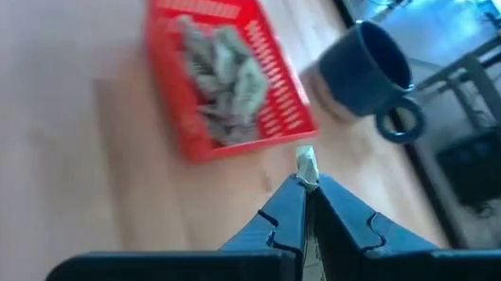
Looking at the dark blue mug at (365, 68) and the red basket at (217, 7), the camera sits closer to the red basket.
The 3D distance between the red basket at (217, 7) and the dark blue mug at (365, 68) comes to 16.6 centimetres.
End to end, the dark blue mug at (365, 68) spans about 15.5 centimetres.
